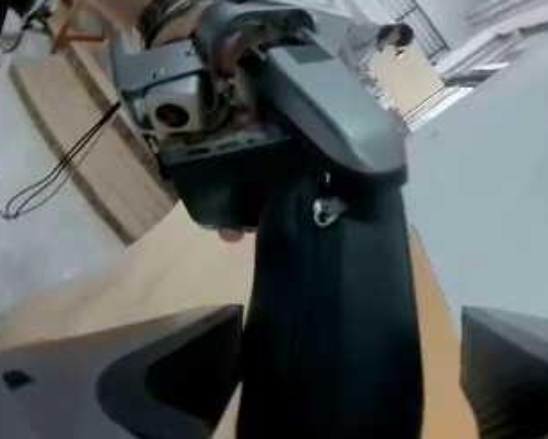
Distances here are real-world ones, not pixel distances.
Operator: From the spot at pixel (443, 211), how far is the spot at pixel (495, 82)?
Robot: That's roughly 66.6in.
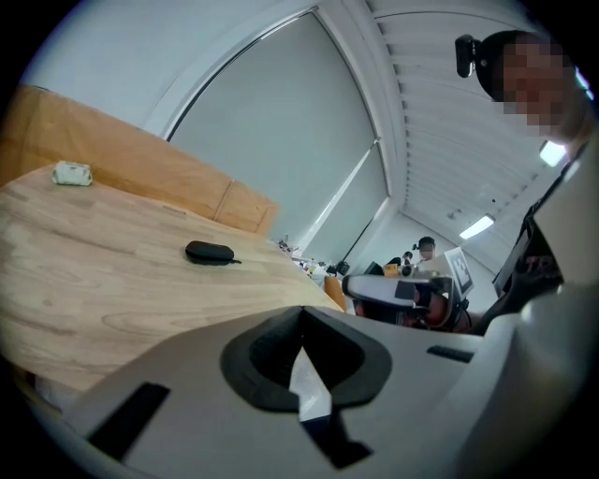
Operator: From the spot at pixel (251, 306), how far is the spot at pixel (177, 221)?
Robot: That's roughly 18.4in.
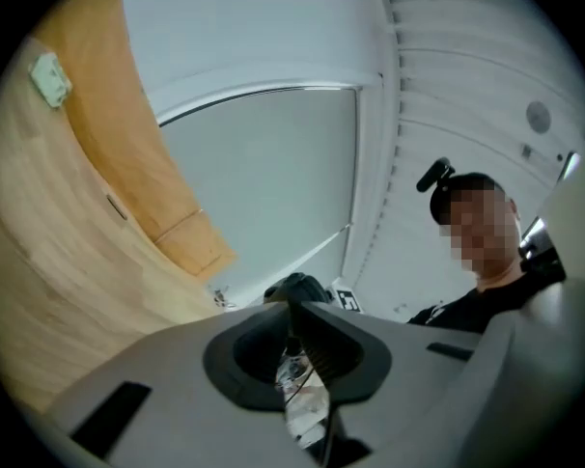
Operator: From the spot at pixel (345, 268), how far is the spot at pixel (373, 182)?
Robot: That's roughly 80.0in.
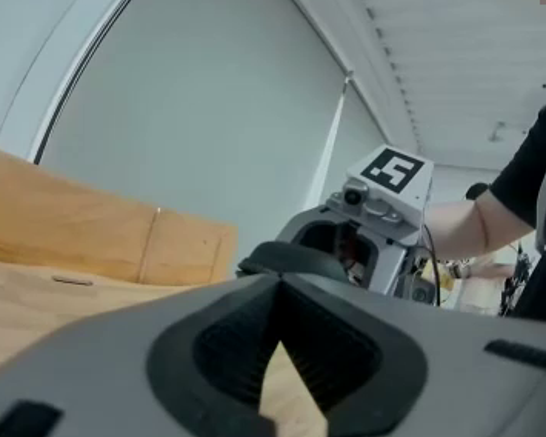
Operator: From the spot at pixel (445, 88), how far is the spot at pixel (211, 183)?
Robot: That's roughly 98.9in.
